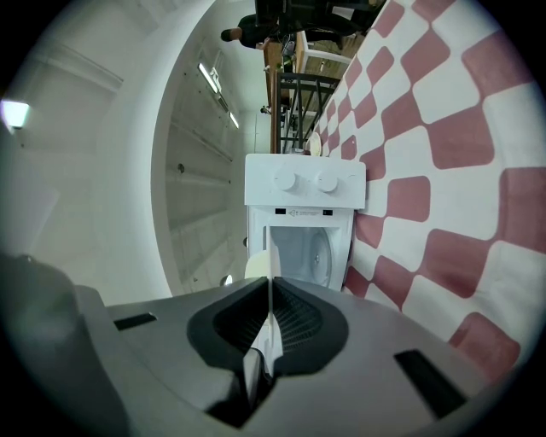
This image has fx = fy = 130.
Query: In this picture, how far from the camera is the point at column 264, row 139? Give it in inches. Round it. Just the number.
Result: 190
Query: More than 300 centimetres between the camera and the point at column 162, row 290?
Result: no
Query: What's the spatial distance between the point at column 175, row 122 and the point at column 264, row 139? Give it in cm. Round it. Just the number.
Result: 342
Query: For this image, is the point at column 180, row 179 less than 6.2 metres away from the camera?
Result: yes
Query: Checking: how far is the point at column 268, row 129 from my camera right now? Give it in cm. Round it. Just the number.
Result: 470
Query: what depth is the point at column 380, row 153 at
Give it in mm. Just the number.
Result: 189
